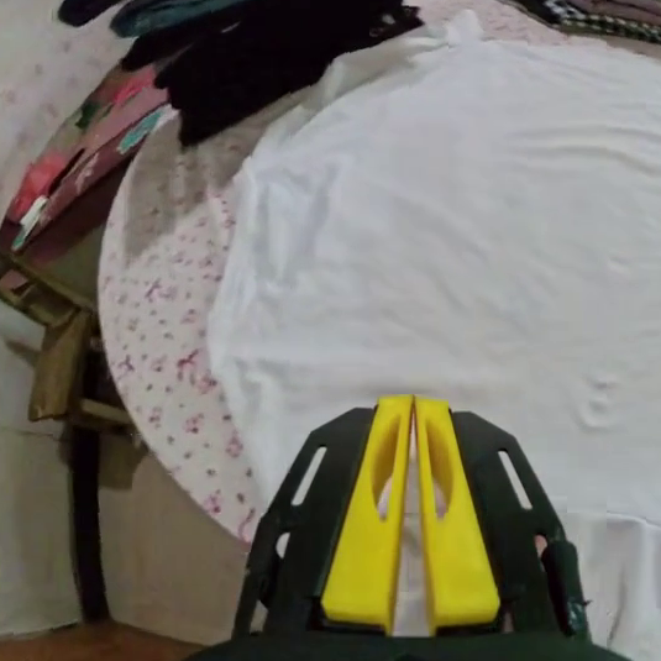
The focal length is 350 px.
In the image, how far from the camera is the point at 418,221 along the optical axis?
0.835 ft

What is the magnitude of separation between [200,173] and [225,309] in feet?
0.753

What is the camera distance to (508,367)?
18.5 centimetres

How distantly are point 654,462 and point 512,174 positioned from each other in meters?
0.236

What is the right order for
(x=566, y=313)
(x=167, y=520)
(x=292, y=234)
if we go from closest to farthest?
(x=566, y=313) < (x=292, y=234) < (x=167, y=520)

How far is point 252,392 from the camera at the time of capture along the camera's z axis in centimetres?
24.7

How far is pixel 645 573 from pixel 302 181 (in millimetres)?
397

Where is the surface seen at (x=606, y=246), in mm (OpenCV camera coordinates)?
(185, -69, 191)

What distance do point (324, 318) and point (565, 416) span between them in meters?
0.170

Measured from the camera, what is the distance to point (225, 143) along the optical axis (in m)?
0.426

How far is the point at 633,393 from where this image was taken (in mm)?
147

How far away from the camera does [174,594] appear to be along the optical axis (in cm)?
104.7

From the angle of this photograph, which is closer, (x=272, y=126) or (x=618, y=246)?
(x=618, y=246)

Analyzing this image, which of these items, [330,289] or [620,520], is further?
[330,289]

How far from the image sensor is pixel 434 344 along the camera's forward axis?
0.209 metres

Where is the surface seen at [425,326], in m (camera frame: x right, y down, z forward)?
(0.060, -0.003, 0.216)

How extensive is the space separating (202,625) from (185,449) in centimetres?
125.3

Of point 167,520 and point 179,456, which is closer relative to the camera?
point 179,456

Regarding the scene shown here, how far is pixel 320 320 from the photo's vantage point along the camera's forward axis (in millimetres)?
248

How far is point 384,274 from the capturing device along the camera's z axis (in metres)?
0.244

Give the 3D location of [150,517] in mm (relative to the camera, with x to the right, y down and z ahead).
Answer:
(-782, 700, 1214)

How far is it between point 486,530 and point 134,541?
1679 millimetres

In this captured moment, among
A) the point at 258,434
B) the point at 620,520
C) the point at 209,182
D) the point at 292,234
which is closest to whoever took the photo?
the point at 620,520
